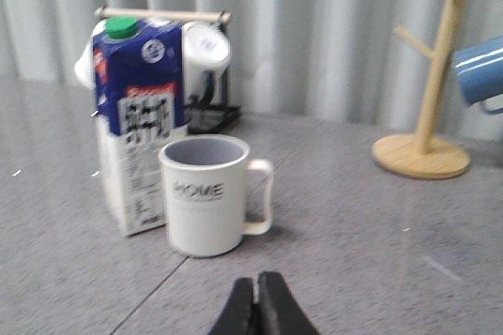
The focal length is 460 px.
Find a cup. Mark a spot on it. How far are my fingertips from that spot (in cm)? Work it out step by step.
Where the fingertips would meet: pixel (262, 310), depth ≈ 11.7 cm
Cup: pixel (198, 196), depth ≈ 41.4 cm
Forward = object depth - fingertip depth = 41.4 - 11.7 = 29.7 cm
Right of the fingertips ≈ -5.0 cm
Down from the fingertips ≈ -2.0 cm
Straight-line distance = √(forward² + right² + down²) = √(29.7² + (-5.0)² + (-2.0)²) = 30.2 cm
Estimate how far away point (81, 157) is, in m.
0.670
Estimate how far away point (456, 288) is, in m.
0.408
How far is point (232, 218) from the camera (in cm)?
43.9
